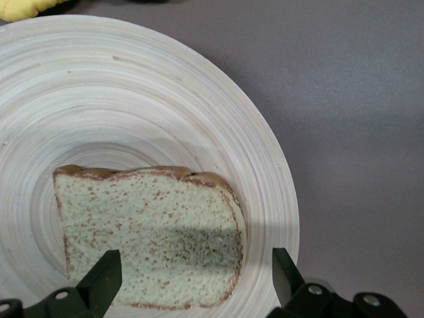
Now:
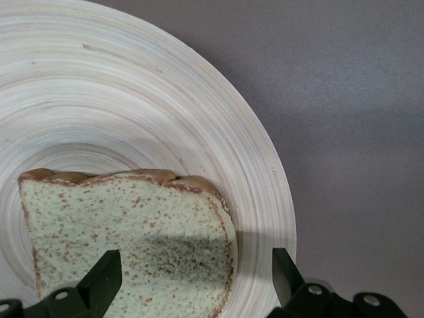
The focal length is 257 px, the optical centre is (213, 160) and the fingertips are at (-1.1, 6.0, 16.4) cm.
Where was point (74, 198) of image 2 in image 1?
[101, 191]
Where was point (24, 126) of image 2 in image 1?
[57, 127]
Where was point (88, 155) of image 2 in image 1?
[113, 153]
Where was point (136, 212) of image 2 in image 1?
[157, 204]
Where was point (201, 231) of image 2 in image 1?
[215, 221]
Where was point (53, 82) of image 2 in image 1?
[85, 88]
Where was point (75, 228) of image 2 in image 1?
[102, 217]
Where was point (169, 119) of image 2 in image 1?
[186, 121]
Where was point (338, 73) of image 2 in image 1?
[339, 81]
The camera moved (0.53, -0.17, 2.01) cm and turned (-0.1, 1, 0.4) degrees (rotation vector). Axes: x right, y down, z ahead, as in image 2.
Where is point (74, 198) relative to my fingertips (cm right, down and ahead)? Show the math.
In image 1: (101, 191)
Lens distortion: small
Without the rotation = (101, 191) rotated by (0.1, -1, -0.4) degrees = (96, 192)
Shift in x = 96 − 74 = 22 px
Pixels from centre = 96 − 213 = -117 px
Depth = (focal length × move right − pixels from centre × move ahead) ÷ shift = (257 × 0.53 − (-117) × 2.01) ÷ 22 = (136.21 − (-235.17)) ÷ 22 = 371.38 ÷ 22 = 16.9 cm
Right of the camera = (x − centre x) × depth ÷ focal length = (74 − 213) × 16.9 ÷ 257 = -9.1 cm
Down from the camera = (y − centre y) × depth ÷ focal length = (198 − 160) × 16.9 ÷ 257 = 2.5 cm
From the fingertips = (right, down, depth) − fingertips = (-9.1, 2.5, 16.9) − (-1.1, 6.0, 16.4) = (-8.0, -3.5, 0.5) cm
Between the fingers? no
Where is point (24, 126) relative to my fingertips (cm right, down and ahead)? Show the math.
In image 1: (57, 127)
Lens distortion: small
Without the rotation = (57, 127) rotated by (0.1, -1, -0.4) degrees = (51, 127)
Shift in x = 51 − 24 = 27 px
Pixels from centre = 51 − 213 = -162 px
Depth = (focal length × move right − pixels from centre × move ahead) ÷ shift = (257 × 0.53 − (-162) × 2.01) ÷ 27 = (136.21 − (-325.62)) ÷ 27 = 461.83 ÷ 27 = 17.1 cm
Right of the camera ≈ -12.8 cm
Down from the camera ≈ -2.2 cm
From the fingertips = (right, down, depth) − fingertips = (-12.8, -2.2, 17.1) − (-1.1, 6.0, 16.4) = (-11.7, -8.2, 0.7) cm
Between the fingers? no
